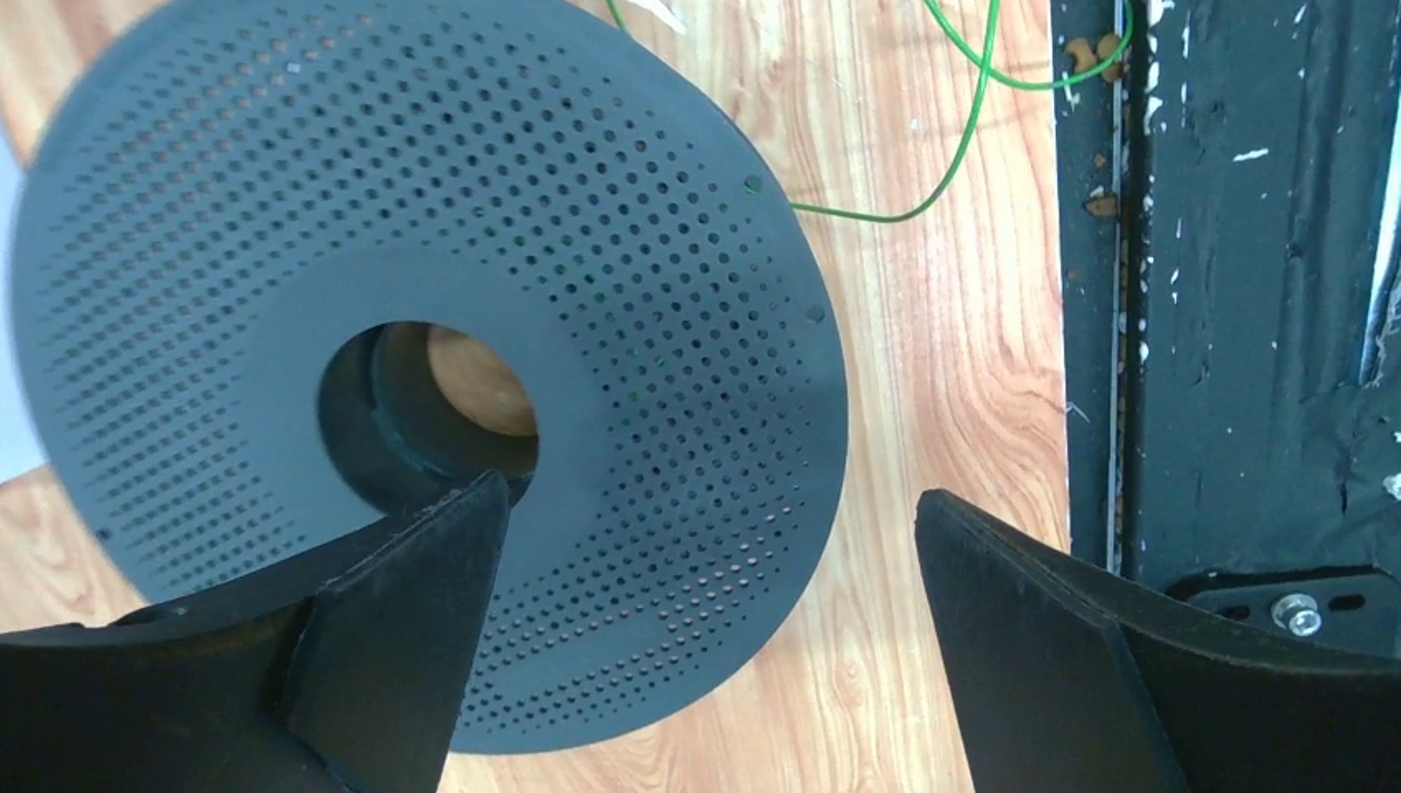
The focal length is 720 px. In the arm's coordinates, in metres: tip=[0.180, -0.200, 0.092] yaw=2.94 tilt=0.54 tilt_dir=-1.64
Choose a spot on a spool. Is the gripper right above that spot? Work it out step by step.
Spool: pixel (498, 217)
Spot straight below the gripper: (717, 457)
Error right in the picture ≈ -0.047 m
Error up in the picture ≈ 0.054 m
Picture right, in the arm's axes = (cos(yaw), sin(yaw)) = (cos(2.94), sin(2.94)) = (-0.980, 0.200)
Picture up, in the arm's axes = (-sin(yaw), cos(yaw)) = (-0.200, -0.980)
Move = error right · picture right + error up · picture up = -0.047 · (-0.980, 0.200) + 0.054 · (-0.200, -0.980) = (0.035, -0.062) m
New position = tip + move = (0.180, -0.200) + (0.035, -0.062) = (0.215, -0.262) m
Length of the move = √(0.035² + (-0.062)²) = 0.071 m
Lined up (within 0.02 m)? 0.071 ≥ 0.02, so no
